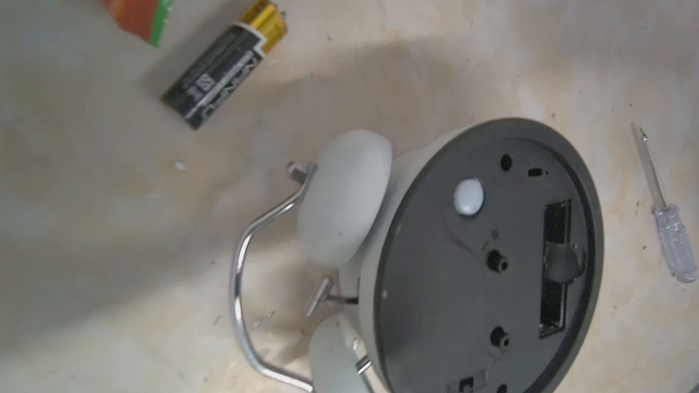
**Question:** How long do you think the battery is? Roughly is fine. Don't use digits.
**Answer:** Five centimetres

